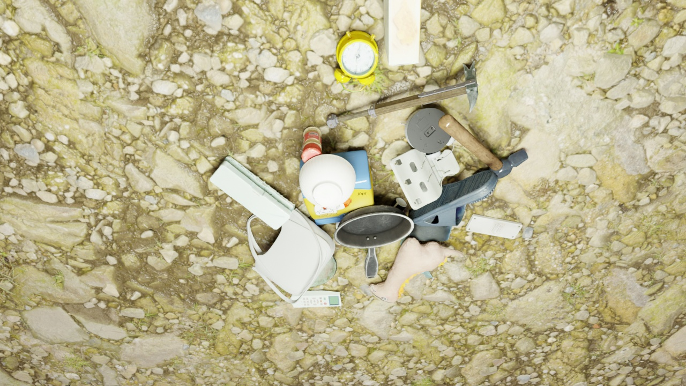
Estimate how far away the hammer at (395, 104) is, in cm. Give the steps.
Opposite edges: (326, 124), (475, 69)
Physical size across the view ~ 32.1 cm
Apparent size = sqrt((475 - 326)**2 + (124 - 69)**2) = 159 px
Focal length ~ 490 px
Depth = focal length * physical size / apparent size = 490 * 32.1 / 159 = 98.9 cm
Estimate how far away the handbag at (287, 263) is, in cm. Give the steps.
Opposite edges: (295, 208), (296, 307)
Physical size across the view ~ 24.3 cm
Apparent size = sqrt((296 - 295)**2 + (307 - 208)**2) = 99 px
Depth = focal length * physical size / apparent size = 490 * 24.3 / 99 = 120.3 cm
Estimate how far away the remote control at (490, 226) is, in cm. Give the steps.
Opposite edges: (468, 222), (519, 231)
Physical size across the view ~ 13.3 cm
Apparent size = sqrt((519 - 468)**2 + (231 - 222)**2) = 52 px
Depth = focal length * physical size / apparent size = 490 * 13.3 / 52 = 125.3 cm
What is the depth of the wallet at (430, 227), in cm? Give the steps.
Opposite edges: (410, 216), (455, 216)
Physical size across the view ~ 11.4 cm
Apparent size = 455 - 410 = 45 px
Depth = focal length * physical size / apparent size = 490 * 11.4 / 45 = 124.1 cm
